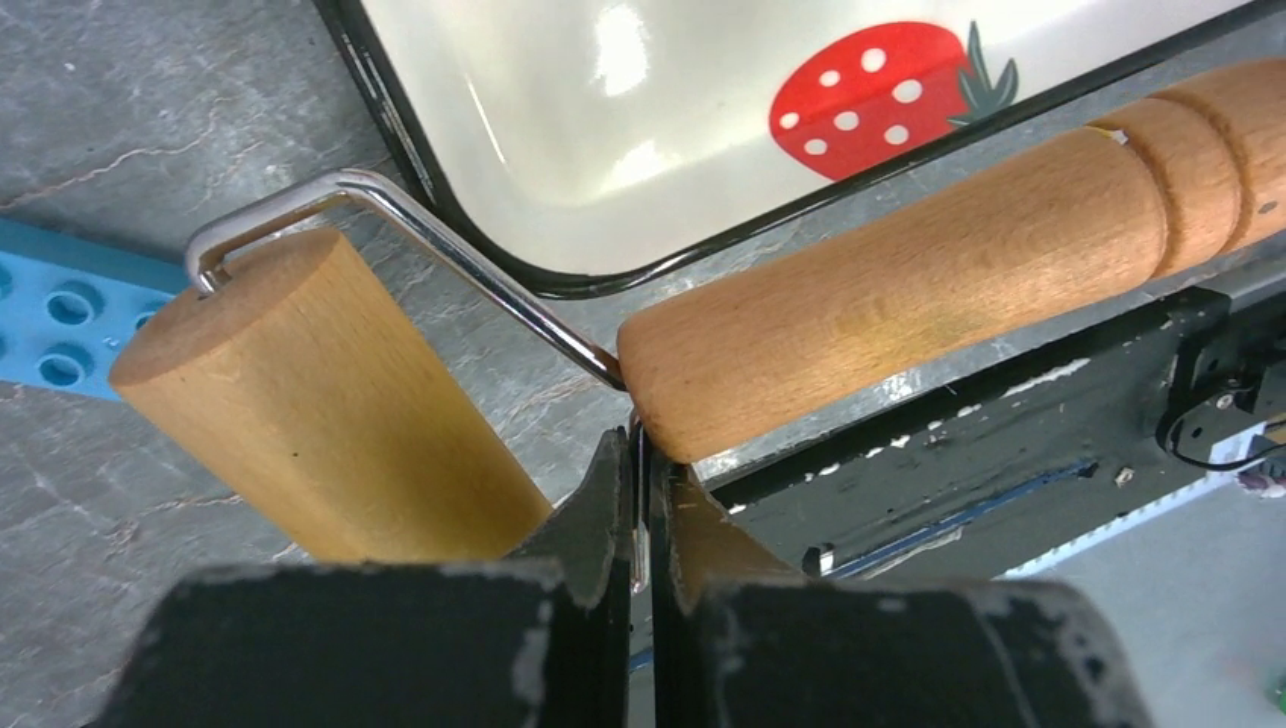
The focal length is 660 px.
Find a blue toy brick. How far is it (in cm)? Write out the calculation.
Location: (82, 288)
Endpoints: (59, 389), (95, 245)
Apparent size = √((95 - 59)² + (389 - 245)²) = 148 px
Physical size ≈ 3.5 cm
Depth = focal length × physical size / apparent size = 660 × 3.5 / 148 = 15.6 cm
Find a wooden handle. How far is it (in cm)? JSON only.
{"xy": [1145, 193], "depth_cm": 9.6}
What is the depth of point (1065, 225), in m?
0.10
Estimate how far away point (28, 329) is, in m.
0.15
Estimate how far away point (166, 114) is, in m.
0.15
